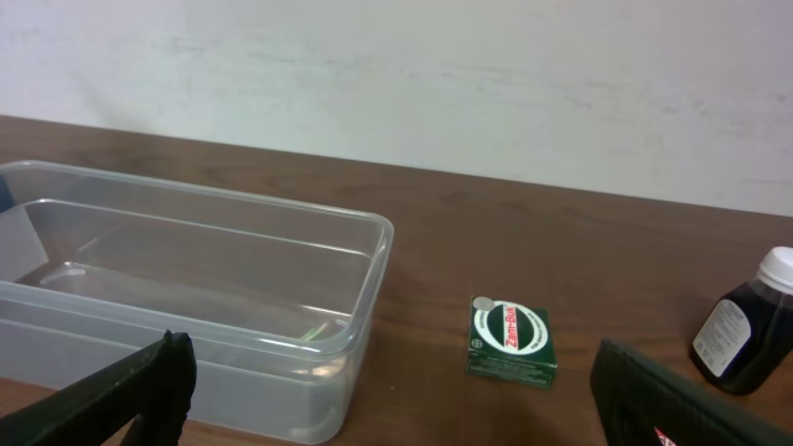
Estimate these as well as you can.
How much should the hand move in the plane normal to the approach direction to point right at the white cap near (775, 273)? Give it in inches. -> The in-plane displacement from the gripper axis to the white cap near (775, 273) amounts to 10 in right and 3 in down.
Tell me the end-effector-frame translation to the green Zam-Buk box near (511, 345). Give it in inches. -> You'd move 3 in right, 5 in down and 6 in forward.
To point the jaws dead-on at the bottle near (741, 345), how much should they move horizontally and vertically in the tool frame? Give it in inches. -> To center the bottle near (741, 345) on the tool axis, the gripper moves 10 in right and 5 in down.
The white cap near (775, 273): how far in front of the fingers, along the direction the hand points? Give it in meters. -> About 0.16 m along the axis.
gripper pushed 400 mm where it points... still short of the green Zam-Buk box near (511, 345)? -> no
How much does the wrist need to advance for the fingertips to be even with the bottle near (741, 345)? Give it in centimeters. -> That'd be 15 cm.
